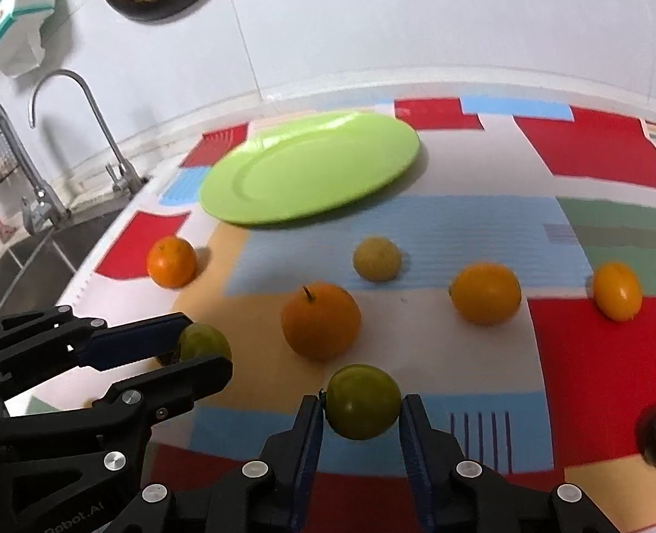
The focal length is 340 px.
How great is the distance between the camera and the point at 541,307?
16.4 centimetres

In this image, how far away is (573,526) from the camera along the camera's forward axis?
0.127ft

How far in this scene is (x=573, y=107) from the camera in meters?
0.336

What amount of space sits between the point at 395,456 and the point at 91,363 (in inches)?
5.55

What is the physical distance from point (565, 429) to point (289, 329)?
0.142 metres

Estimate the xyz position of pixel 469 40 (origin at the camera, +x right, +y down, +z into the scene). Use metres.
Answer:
(0.168, -0.297, 0.339)

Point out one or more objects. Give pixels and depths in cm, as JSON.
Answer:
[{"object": "colourful patchwork mat", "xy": [633, 365], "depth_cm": 12.2}, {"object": "pale yellow-green fruit", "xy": [376, 258], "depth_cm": 19.2}, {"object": "empty green plate", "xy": [309, 174], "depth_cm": 31.7}]

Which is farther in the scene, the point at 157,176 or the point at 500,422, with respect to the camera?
the point at 157,176

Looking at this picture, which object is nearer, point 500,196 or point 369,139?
point 500,196

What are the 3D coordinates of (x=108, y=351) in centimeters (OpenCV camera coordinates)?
(-9.8, 3.3, 12.4)

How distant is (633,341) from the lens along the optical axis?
0.131m

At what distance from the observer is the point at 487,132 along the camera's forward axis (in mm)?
334

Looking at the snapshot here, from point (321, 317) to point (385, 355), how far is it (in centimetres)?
4.1

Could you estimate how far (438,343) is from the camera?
0.541 feet

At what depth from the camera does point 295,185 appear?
0.307 meters

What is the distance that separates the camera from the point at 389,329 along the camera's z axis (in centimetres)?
17.8

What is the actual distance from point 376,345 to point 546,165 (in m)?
0.250

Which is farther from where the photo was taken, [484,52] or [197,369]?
[484,52]
